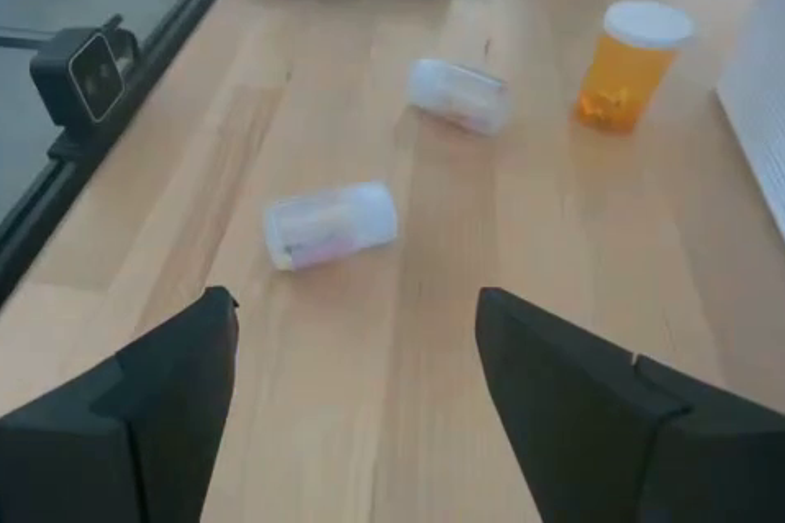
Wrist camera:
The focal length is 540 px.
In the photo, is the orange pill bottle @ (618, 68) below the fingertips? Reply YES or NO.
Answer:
NO
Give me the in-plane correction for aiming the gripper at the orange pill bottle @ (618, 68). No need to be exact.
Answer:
right: 158 millimetres, up: 35 millimetres
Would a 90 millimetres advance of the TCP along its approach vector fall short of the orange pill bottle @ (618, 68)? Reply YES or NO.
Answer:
YES
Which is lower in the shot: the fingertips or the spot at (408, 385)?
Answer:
the spot at (408, 385)
